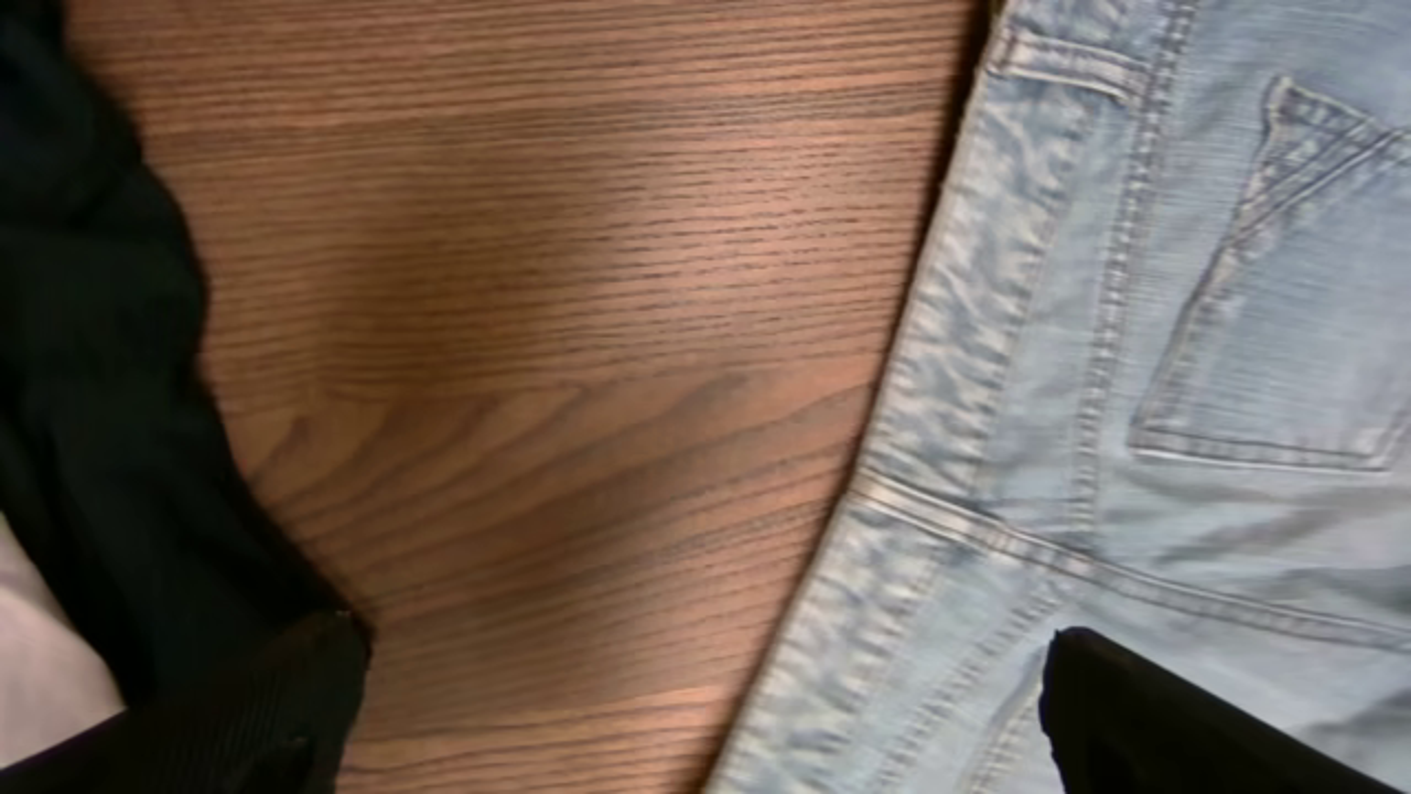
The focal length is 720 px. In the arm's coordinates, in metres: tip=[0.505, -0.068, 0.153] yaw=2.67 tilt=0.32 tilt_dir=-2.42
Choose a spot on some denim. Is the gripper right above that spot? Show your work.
Denim: pixel (1134, 473)
Going straight down, the gripper lands at: (650, 422)
Gap right in the picture ≈ 0.186 m
Gap up in the picture ≈ -0.021 m
Picture right, in the arm's axes = (cos(yaw), sin(yaw)) = (cos(2.67), sin(2.67)) = (-0.891, 0.454)
Picture up, in the arm's axes = (-sin(yaw), cos(yaw)) = (-0.454, -0.891)
Move = gap right · picture right + gap up · picture up = 0.186 · (-0.891, 0.454) + (-0.021) · (-0.454, -0.891) = (-0.156, 0.103) m
Target = tip + move = (0.505, -0.068) + (-0.156, 0.103) = (0.349, 0.035) m
Distance to move = √((-0.156)² + 0.103²) = 0.187 m
Lined up (within 0.02 m)? 0.187 ≥ 0.02, so no
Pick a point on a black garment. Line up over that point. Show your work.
Black garment: pixel (192, 596)
Going straight down, the gripper lands at: (650, 422)
Gap right in the picture ≈ -0.147 m
Gap up in the picture ≈ -0.053 m
Picture right, in the arm's axes = (cos(yaw), sin(yaw)) = (cos(2.67), sin(2.67)) = (-0.891, 0.454)
Picture up, in the arm's axes = (-sin(yaw), cos(yaw)) = (-0.454, -0.891)
Move = gap right · picture right + gap up · picture up = -0.147 · (-0.891, 0.454) + (-0.053) · (-0.454, -0.891) = (0.155, -0.020) m
Target = tip + move = (0.505, -0.068) + (0.155, -0.020) = (0.660, -0.088) m
Distance to move = √(0.155² + (-0.020)²) = 0.156 m
Lined up already (within 0.02 m)? 0.156 ≥ 0.02, so no
